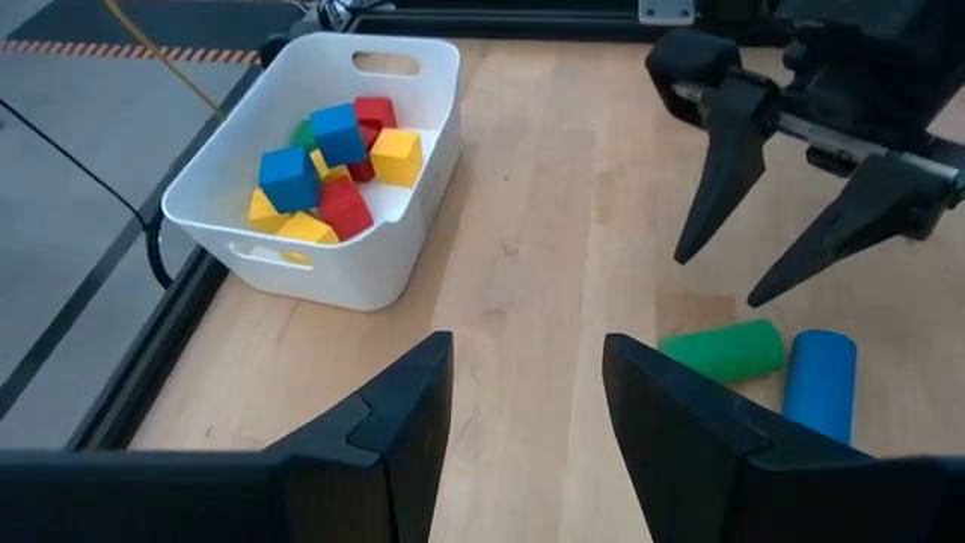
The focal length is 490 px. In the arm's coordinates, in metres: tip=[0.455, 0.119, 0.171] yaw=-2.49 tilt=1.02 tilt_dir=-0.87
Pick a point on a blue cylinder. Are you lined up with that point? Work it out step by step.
Blue cylinder: at (819, 391)
Where the gripper would land if lowered vertically: (537, 527)
Gap right in the picture ≈ 0.145 m
Gap up in the picture ≈ 0.052 m
Picture right, in the arm's axes = (cos(yaw), sin(yaw)) = (cos(-2.49), sin(-2.49)) = (-0.795, -0.606)
Picture up, in the arm's axes = (-sin(yaw), cos(yaw)) = (0.606, -0.795)
Move = gap right × picture right + gap up × picture up = 0.145 × (-0.795, -0.606) + 0.052 × (0.606, -0.795) = (-0.084, -0.129) m
Goal = tip + move = (0.455, 0.119) + (-0.084, -0.129) = (0.371, -0.010) m
Length of the move = √((-0.084)² + (-0.129)²) = 0.154 m
Lined up (within 0.02 m)? 0.154 ≥ 0.02, so no
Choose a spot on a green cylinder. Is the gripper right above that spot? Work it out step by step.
Green cylinder: at (735, 353)
Where the gripper would land if lowered vertically: (537, 527)
Gap right in the picture ≈ 0.110 m
Gap up in the picture ≈ 0.076 m
Picture right, in the arm's axes = (cos(yaw), sin(yaw)) = (cos(-2.49), sin(-2.49)) = (-0.795, -0.606)
Picture up, in the arm's axes = (-sin(yaw), cos(yaw)) = (0.606, -0.795)
Move = gap right × picture right + gap up × picture up = 0.110 × (-0.795, -0.606) + 0.076 × (0.606, -0.795) = (-0.041, -0.127) m
Goal = tip + move = (0.455, 0.119) + (-0.041, -0.127) = (0.414, -0.008) m
Length of the move = √((-0.041)² + (-0.127)²) = 0.133 m
Lined up (within 0.02 m)? 0.133 ≥ 0.02, so no
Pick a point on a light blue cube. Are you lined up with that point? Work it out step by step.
Light blue cube: at (333, 121)
Where the gripper would land if lowered vertically: (537, 527)
Gap right in the picture ≈ -0.123 m
Gap up in the picture ≈ 0.240 m
Picture right, in the arm's axes = (cos(yaw), sin(yaw)) = (cos(-2.49), sin(-2.49)) = (-0.795, -0.606)
Picture up, in the arm's axes = (-sin(yaw), cos(yaw)) = (0.606, -0.795)
Move = gap right × picture right + gap up × picture up = -0.123 × (-0.795, -0.606) + 0.240 × (0.606, -0.795) = (0.243, -0.116) m
Goal = tip + move = (0.455, 0.119) + (0.243, -0.116) = (0.698, 0.003) m
Length of the move = √(0.243² + (-0.116)²) = 0.269 m
Lined up (within 0.02 m)? 0.269 ≥ 0.02, so no
